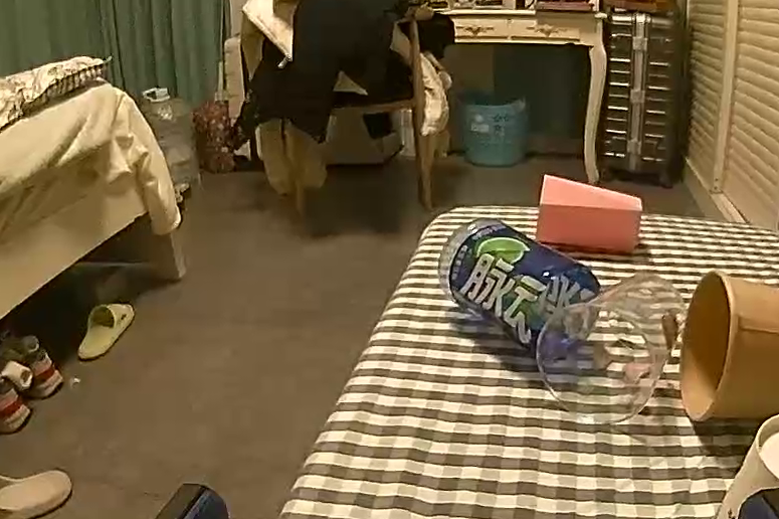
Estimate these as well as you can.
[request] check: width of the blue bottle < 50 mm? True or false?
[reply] False.
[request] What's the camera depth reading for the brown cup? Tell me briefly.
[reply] It's 298 mm away.
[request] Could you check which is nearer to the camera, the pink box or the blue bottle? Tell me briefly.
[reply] The blue bottle is nearer the lens.
